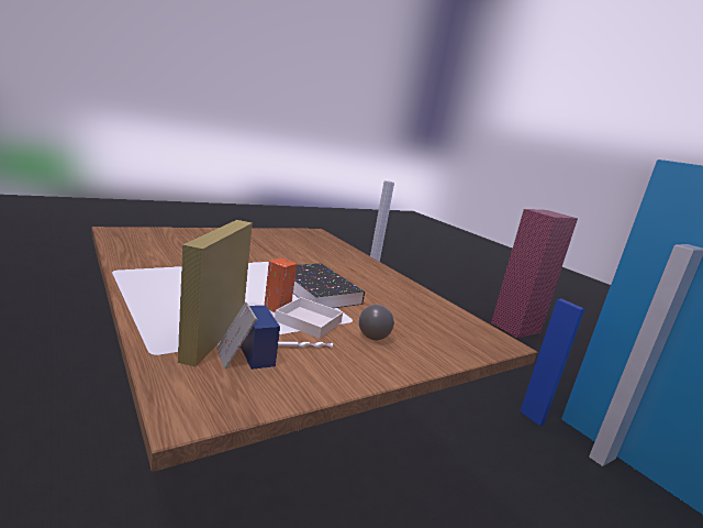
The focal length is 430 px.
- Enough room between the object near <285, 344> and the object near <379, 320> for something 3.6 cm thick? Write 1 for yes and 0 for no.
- 1
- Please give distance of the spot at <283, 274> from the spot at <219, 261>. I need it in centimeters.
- 19.0 cm
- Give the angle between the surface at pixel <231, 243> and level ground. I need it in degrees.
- 90 degrees
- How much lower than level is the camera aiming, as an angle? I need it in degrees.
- 18 degrees
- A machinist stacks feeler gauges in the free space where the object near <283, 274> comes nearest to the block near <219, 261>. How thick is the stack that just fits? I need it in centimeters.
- 6.0 cm
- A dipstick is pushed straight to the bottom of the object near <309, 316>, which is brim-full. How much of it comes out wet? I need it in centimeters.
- 2.1 cm
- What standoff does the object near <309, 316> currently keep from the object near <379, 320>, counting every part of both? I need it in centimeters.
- 4.4 cm
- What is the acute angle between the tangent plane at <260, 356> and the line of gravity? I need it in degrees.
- 0 degrees
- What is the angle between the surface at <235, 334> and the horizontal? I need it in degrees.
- 63 degrees
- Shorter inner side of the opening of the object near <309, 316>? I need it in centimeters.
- 8.5 cm
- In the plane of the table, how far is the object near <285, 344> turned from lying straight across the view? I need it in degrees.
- 14 degrees
